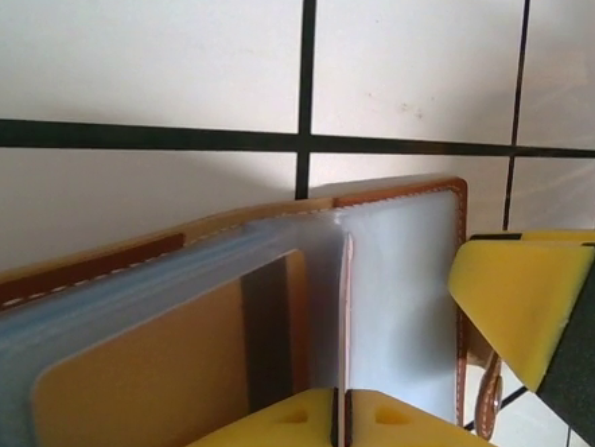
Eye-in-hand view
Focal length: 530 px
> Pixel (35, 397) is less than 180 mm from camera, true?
yes
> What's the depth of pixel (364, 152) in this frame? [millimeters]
approximately 129 mm
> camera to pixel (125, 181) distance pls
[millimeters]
approximately 90 mm
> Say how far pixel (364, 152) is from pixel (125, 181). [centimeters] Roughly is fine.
approximately 6 cm
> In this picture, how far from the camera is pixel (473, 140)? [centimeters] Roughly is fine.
approximately 16 cm
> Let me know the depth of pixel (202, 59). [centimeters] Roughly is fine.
approximately 10 cm
